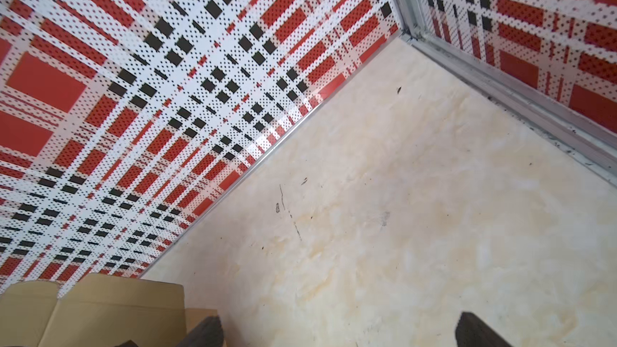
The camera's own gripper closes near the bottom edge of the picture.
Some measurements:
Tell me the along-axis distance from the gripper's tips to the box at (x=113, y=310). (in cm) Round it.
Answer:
Roughly 16 centimetres
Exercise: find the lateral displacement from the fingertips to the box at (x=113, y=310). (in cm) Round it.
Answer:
Left by 29 centimetres
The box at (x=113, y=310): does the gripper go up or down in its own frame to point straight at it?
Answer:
Down
